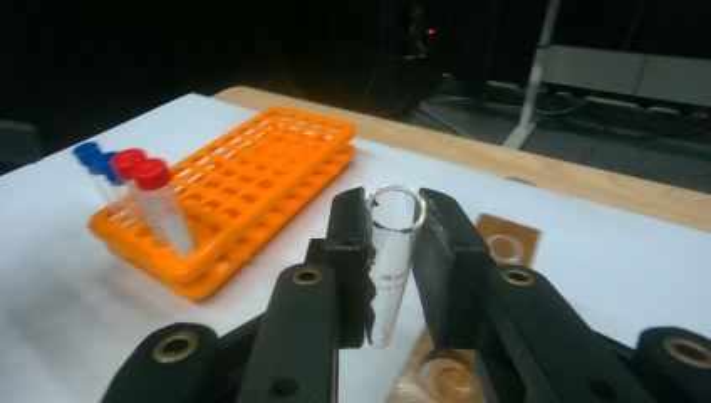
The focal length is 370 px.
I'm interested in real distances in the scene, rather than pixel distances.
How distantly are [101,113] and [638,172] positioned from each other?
1864 mm

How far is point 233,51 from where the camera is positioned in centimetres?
147.4

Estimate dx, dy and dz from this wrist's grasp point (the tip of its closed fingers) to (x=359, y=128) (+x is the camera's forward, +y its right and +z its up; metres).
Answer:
(0.421, -0.002, 0.112)

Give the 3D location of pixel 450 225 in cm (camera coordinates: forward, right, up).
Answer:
(8.2, 2.1, -0.6)

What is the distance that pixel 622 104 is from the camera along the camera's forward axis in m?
1.786

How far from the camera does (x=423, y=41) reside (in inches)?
75.26

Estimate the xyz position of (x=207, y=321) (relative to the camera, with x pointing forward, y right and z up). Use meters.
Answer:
(0.272, -0.111, -0.090)

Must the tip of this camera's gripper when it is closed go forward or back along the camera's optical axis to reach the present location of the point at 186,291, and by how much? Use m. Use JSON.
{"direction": "forward", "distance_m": 0.156}

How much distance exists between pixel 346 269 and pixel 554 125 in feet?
6.244

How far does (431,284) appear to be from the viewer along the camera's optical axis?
0.083 meters

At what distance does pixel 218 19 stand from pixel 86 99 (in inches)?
23.32

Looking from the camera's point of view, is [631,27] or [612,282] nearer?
[612,282]

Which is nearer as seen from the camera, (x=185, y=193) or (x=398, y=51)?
(x=185, y=193)

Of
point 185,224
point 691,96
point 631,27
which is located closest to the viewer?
point 185,224

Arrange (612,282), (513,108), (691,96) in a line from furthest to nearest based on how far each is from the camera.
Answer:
(513,108), (691,96), (612,282)

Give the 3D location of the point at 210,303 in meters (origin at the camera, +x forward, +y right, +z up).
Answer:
(0.285, -0.113, -0.080)

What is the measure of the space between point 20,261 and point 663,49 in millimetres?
2036

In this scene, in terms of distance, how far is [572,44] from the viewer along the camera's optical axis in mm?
1427

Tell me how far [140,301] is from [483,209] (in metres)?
0.311

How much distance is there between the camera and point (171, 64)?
1.229 meters

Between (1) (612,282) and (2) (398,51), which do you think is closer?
(1) (612,282)

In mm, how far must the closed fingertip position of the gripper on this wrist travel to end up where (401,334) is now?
168

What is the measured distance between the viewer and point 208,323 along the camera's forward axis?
0.270m

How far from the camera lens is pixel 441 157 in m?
0.463

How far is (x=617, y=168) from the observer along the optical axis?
1418 millimetres

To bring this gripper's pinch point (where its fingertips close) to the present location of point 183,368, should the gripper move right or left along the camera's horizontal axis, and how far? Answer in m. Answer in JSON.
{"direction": "left", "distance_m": 0.034}

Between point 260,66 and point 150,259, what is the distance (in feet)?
5.079
